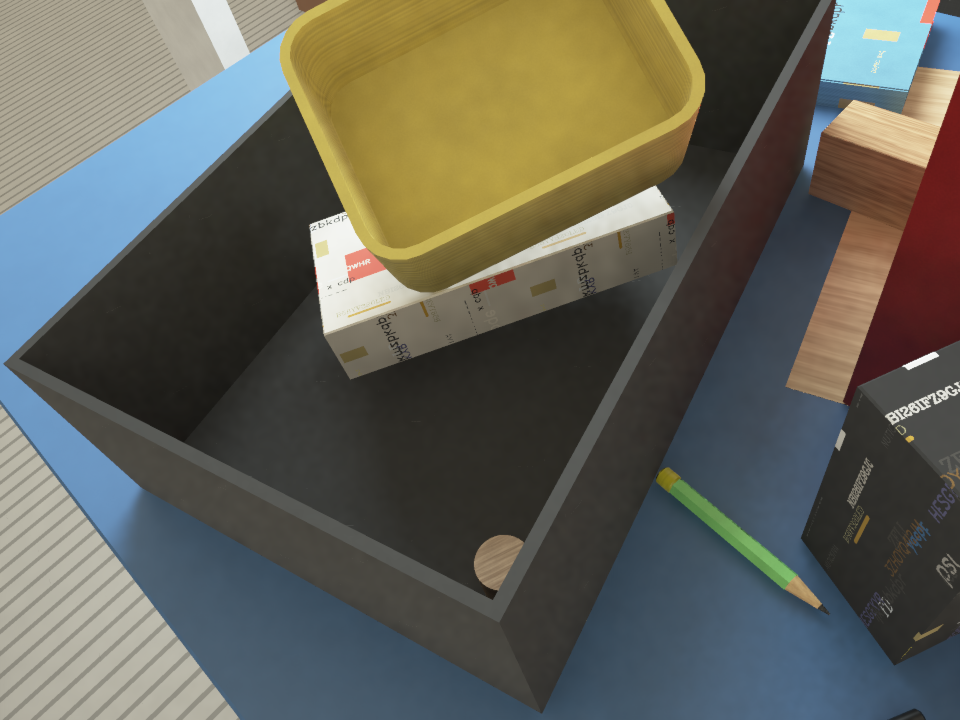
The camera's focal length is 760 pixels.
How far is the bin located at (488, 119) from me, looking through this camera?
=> 38.6cm
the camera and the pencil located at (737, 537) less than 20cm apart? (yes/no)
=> no
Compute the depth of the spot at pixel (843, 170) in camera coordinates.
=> 45.5cm
